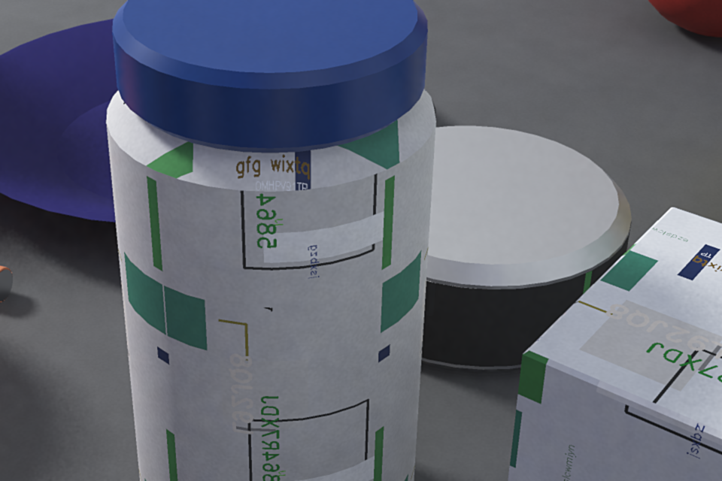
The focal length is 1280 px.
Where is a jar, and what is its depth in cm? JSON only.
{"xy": [273, 234], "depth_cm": 22.2}
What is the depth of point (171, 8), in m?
0.232
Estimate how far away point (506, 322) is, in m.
0.332
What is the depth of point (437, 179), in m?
0.363
